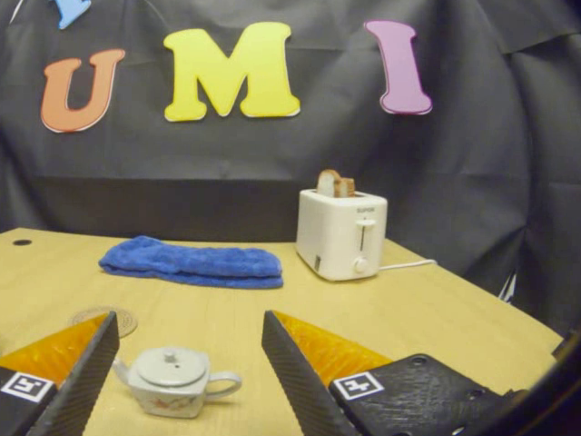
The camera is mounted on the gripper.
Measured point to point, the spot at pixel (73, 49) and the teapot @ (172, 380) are one hundred six centimetres apart.
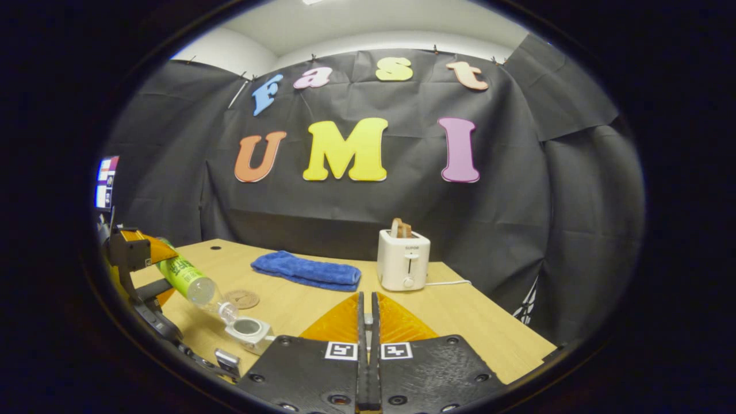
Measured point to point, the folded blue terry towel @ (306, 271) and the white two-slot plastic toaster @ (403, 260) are twenty-eight centimetres apart.
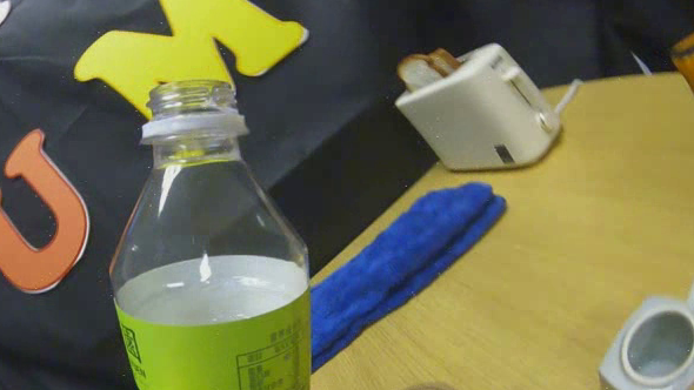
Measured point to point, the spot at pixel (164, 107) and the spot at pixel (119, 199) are fifty-six centimetres apart.
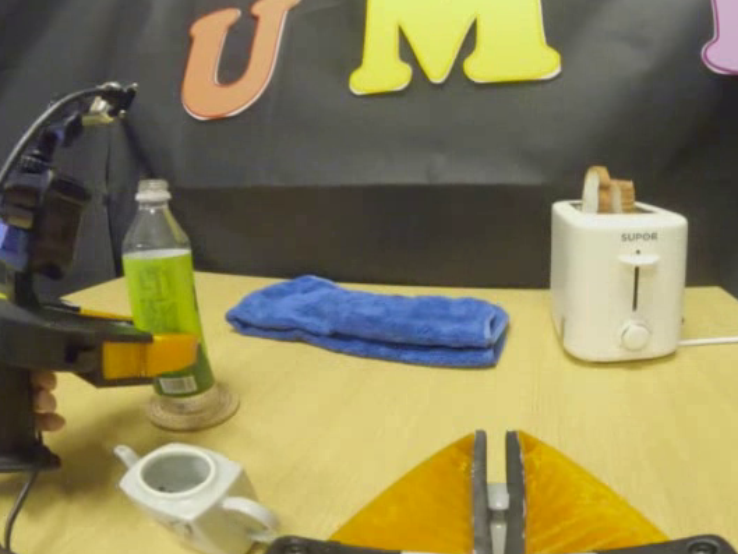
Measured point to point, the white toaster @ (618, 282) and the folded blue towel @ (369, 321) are twenty-seven centimetres apart.
